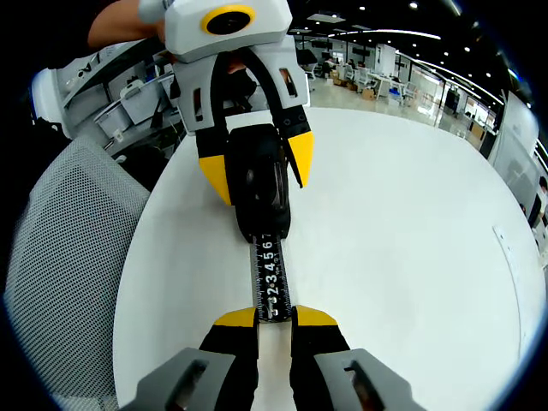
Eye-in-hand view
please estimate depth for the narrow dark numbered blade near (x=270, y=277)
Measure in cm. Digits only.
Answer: 12.9
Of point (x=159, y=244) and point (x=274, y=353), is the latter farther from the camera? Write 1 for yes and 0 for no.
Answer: 0
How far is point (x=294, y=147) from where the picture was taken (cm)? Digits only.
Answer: 13.3
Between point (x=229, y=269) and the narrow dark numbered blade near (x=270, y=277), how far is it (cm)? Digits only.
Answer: 3.9
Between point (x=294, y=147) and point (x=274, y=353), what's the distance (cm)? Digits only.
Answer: 15.5
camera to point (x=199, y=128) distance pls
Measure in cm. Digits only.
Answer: 12.2
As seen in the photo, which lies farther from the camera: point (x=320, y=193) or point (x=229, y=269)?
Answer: point (x=320, y=193)
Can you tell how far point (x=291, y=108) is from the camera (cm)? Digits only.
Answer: 11.8
